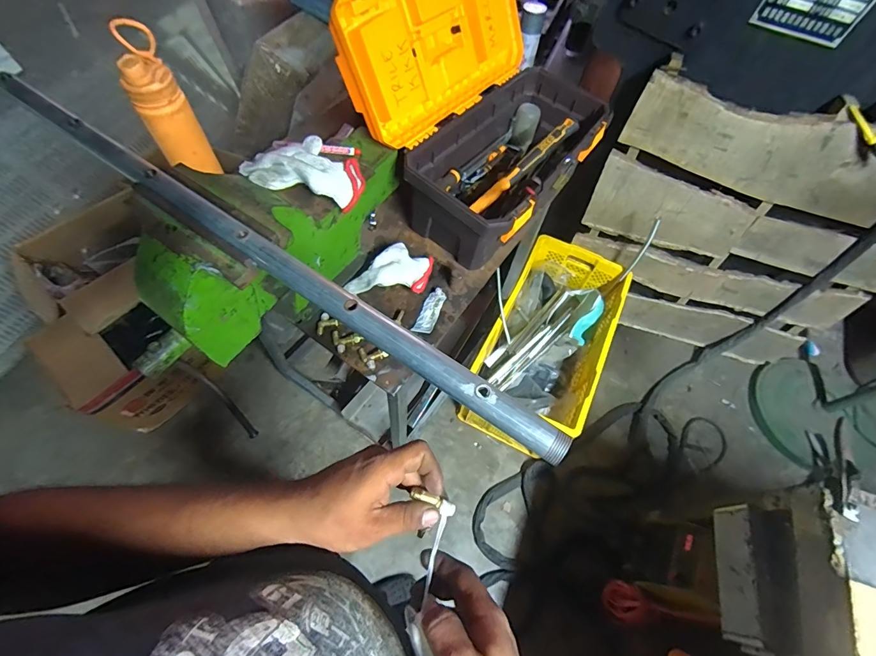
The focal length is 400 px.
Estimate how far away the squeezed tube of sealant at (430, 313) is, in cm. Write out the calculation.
Edges: (441, 288), (419, 333)
True size: about 8.8 cm
Size in the image = sqrt((441 - 419)^2 + (333 - 288)^2) = 50 px
Depth = focal length * true size / size in the image = 400 * 8.8 / 50 = 70.4 cm
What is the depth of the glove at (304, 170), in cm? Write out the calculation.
Edges: (239, 165), (357, 201)
True size: about 17.9 cm
Size in the image = sqrt((357 - 239)^2 + (201 - 165)^2) = 123 px
Depth = focal length * true size / size in the image = 400 * 17.9 / 123 = 58.2 cm
